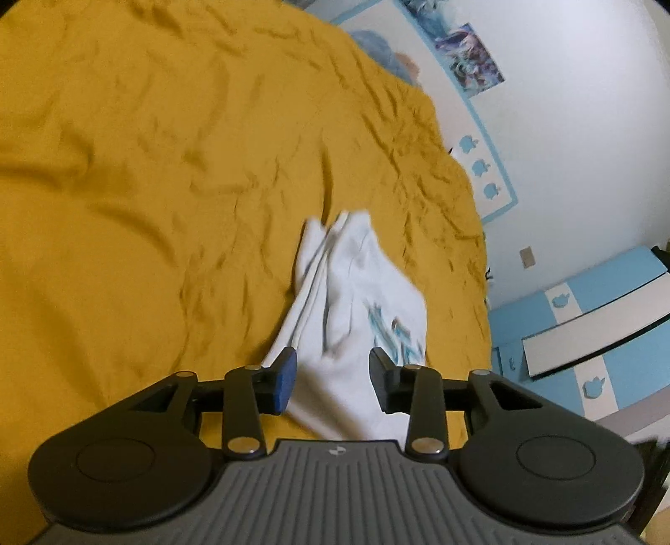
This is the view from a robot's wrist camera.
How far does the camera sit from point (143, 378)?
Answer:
12.8 cm
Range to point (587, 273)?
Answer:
185.7 cm
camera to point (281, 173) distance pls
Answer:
35.0 cm
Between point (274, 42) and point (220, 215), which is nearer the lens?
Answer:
Point (220, 215)
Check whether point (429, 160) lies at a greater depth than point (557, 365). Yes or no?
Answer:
No
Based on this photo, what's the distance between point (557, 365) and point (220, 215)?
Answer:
204.2 cm
